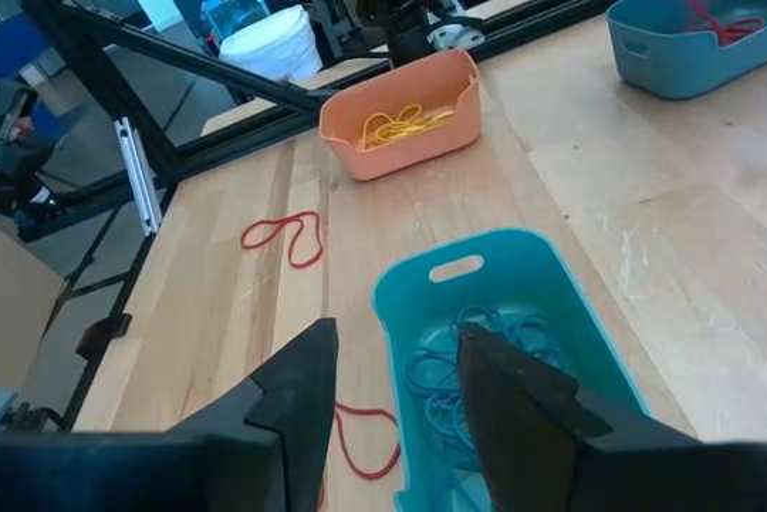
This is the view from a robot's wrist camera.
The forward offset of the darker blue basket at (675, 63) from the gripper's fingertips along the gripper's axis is 28.2cm.
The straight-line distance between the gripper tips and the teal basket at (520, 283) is 18.9cm.
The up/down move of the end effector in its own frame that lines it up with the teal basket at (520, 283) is 5.4cm down.
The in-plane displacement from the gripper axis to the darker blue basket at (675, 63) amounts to 23.2cm to the right and 7.4cm up.
